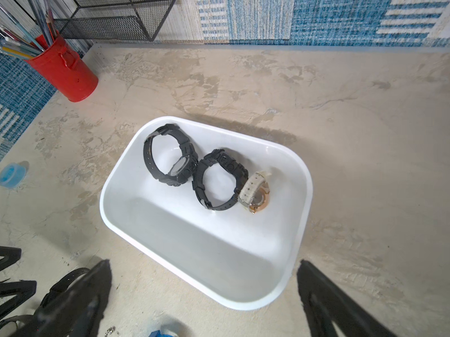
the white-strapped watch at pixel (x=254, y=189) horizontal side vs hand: right
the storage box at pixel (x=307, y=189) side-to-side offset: 4 inches right
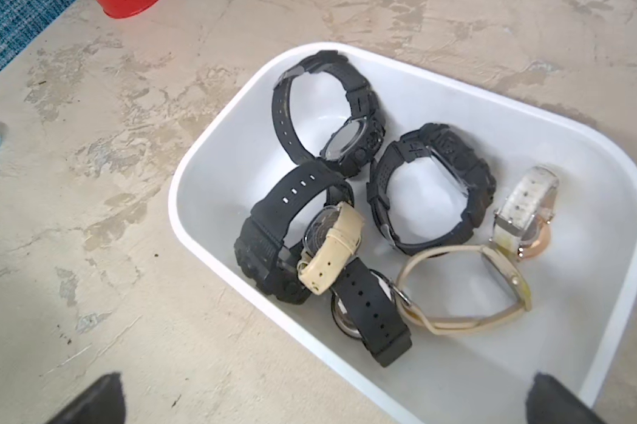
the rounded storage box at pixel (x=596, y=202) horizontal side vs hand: right
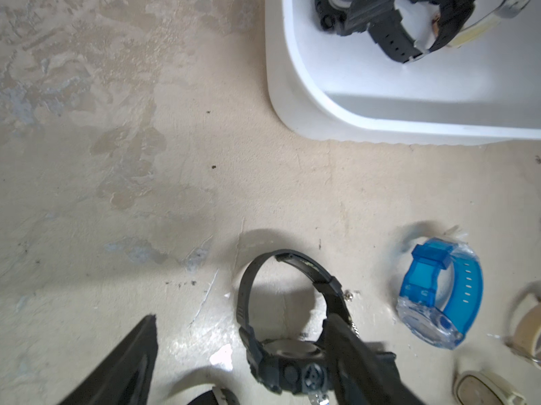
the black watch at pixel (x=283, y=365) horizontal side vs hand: right
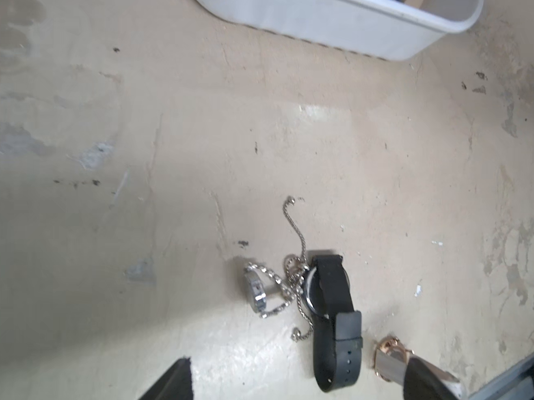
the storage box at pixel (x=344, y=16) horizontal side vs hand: right
